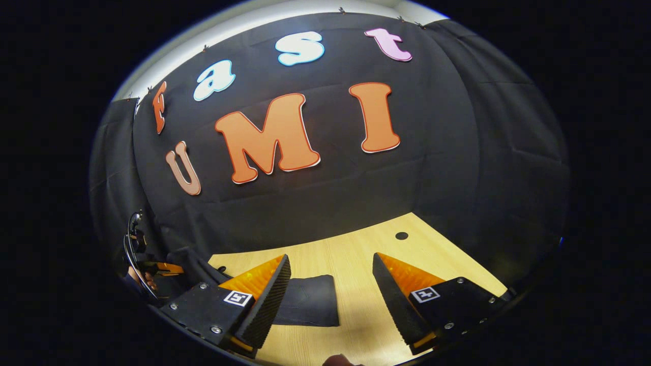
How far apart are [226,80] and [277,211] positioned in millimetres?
672

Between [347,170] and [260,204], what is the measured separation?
0.388m

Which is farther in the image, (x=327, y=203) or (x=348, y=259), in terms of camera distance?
(x=327, y=203)

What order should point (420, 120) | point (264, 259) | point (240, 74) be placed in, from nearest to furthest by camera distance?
point (240, 74) < point (420, 120) < point (264, 259)

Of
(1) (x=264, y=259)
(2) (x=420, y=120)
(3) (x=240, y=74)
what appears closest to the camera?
(3) (x=240, y=74)

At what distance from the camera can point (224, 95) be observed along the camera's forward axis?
0.446 metres

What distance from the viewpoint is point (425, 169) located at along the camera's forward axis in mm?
672

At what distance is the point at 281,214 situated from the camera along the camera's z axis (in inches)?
25.82

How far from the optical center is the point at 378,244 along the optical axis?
0.611 metres

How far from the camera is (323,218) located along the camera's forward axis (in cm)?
68.9

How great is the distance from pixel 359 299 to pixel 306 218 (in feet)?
1.389

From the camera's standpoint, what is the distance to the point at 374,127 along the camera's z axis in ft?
1.851

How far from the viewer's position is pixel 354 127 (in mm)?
558

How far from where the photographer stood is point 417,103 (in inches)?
21.54

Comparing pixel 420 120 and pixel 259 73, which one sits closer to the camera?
pixel 259 73

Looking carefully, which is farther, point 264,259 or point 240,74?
point 264,259

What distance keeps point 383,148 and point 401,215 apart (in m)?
0.411

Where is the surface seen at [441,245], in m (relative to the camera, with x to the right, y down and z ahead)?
(0.447, 0.257, 0.483)

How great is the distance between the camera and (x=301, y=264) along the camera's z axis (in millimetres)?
585

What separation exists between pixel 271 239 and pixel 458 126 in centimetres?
113.9

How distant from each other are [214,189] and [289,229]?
1.299 feet

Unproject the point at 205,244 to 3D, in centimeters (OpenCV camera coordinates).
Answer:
(-73.3, 39.2, 72.5)

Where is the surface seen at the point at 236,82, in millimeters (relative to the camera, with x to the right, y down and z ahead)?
(-350, -462, 431)
